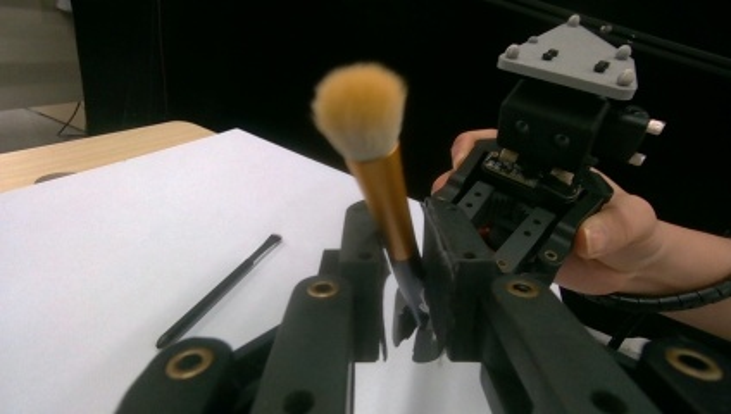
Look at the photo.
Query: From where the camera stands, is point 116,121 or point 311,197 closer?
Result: That's point 311,197.
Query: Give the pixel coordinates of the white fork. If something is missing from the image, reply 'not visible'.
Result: not visible
